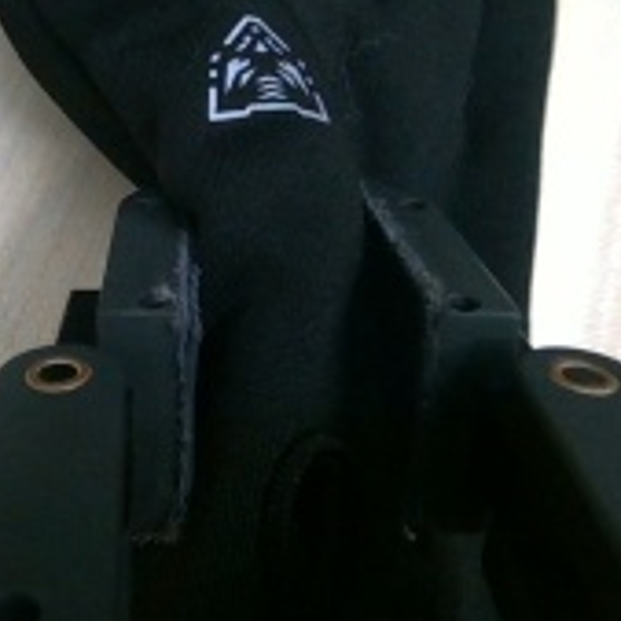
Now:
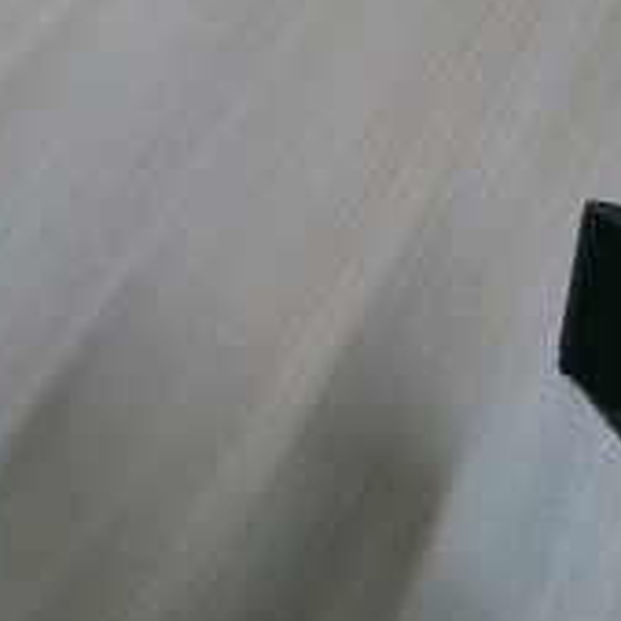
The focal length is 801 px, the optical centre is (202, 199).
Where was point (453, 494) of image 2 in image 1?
hidden
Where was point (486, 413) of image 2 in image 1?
hidden
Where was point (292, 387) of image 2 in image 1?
hidden
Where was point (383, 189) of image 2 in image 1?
hidden
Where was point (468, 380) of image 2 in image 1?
hidden
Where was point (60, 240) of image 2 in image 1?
out of view
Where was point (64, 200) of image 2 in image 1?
out of view
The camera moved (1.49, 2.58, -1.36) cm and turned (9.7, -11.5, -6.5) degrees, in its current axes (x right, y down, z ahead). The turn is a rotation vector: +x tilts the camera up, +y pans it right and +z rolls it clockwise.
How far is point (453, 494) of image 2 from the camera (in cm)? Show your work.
Match in image 1: hidden, so can't triangulate
Depth by eye ≈ 12.1 cm
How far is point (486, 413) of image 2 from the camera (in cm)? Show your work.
Match in image 1: hidden, so can't triangulate
Depth by eye ≈ 12.6 cm
